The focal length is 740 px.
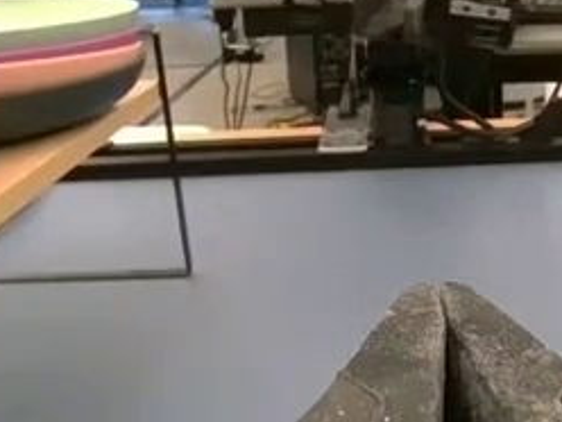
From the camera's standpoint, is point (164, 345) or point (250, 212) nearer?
point (164, 345)

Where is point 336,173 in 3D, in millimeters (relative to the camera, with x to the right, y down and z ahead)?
(57, -38, 736)

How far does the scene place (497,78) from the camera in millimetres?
1037

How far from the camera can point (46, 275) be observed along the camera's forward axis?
57.3 cm

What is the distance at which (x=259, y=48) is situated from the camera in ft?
3.87

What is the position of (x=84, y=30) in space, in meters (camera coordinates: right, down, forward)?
(-0.092, -0.086, 0.362)

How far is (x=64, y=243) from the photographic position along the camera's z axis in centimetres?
62.8

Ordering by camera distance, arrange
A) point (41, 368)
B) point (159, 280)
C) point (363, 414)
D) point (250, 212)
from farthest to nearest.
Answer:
point (250, 212), point (159, 280), point (41, 368), point (363, 414)

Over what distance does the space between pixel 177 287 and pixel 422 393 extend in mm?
472

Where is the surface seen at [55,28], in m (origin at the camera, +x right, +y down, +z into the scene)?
(-0.102, -0.084, 0.349)

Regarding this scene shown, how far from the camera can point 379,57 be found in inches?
28.45

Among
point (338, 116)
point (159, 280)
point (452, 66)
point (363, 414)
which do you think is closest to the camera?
point (363, 414)

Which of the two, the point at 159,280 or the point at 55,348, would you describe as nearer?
the point at 55,348

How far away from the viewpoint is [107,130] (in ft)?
1.35

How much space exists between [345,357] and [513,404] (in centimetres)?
36.1

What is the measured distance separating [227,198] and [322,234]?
133mm

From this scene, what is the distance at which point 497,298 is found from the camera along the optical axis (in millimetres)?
465

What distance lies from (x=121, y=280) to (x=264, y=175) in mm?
236

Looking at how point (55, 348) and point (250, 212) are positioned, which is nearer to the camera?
point (55, 348)

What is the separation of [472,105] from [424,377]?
1.04 meters

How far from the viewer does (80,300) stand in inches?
20.91

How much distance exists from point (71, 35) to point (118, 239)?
0.29 metres

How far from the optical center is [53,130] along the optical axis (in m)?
0.38
